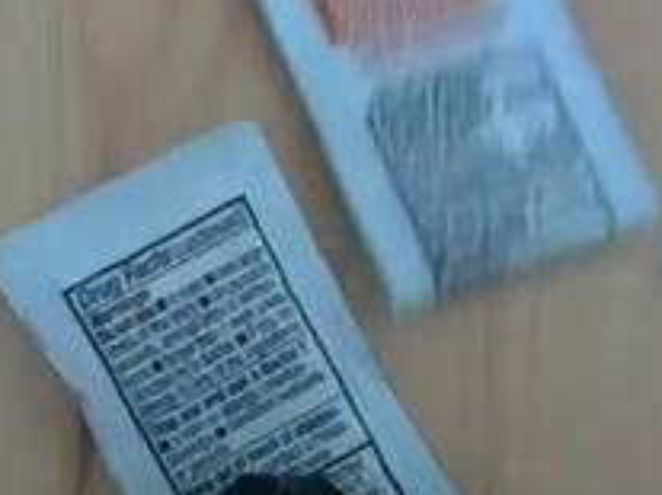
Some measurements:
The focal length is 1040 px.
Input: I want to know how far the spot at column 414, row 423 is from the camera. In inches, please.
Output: 4.3 in.
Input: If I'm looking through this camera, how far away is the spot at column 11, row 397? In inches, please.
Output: 3.9 in.
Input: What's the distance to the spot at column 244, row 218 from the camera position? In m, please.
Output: 0.108 m.
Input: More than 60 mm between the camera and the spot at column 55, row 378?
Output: Yes.
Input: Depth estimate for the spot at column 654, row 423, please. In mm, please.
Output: 117 mm.
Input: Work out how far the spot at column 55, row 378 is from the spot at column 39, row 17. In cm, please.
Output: 3.7 cm.
